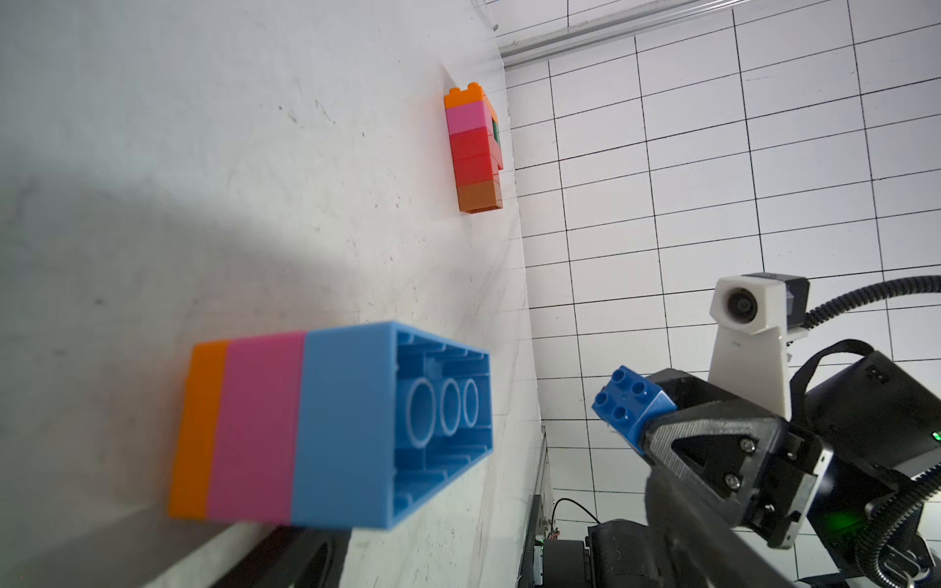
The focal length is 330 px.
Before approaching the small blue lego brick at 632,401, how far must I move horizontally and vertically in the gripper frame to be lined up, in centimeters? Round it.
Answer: 8 right, then 5 down
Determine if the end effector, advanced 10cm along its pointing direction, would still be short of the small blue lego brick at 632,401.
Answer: No
